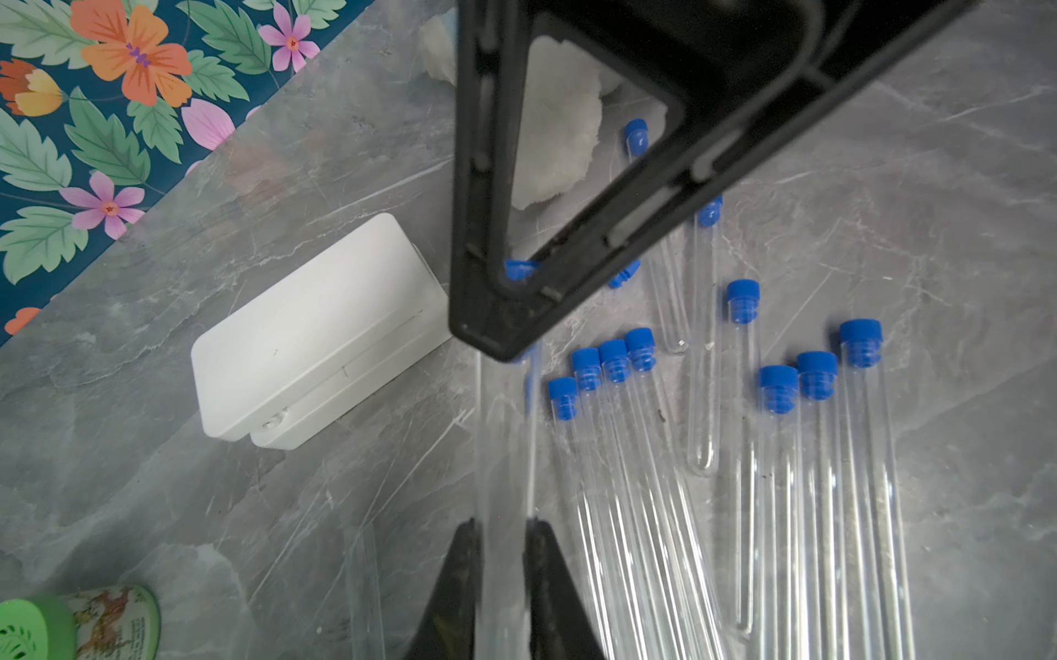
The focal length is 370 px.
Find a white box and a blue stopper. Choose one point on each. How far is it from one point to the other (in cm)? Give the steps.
White box: pixel (350, 319), depth ~ 19.8 cm
Blue stopper: pixel (860, 333), depth ~ 18.3 cm
Gap across the image ~ 26.0 cm
Depth gap = 19.8 - 18.3 = 1.5 cm
Straight-line distance = sqrt(gap across the image**2 + depth gap**2) = sqrt(26.0**2 + 1.5**2) = 26.0 cm
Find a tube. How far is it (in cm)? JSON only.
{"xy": [886, 624], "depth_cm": 15.2}
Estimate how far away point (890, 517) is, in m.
0.16
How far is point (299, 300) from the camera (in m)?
0.21
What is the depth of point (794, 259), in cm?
21.5
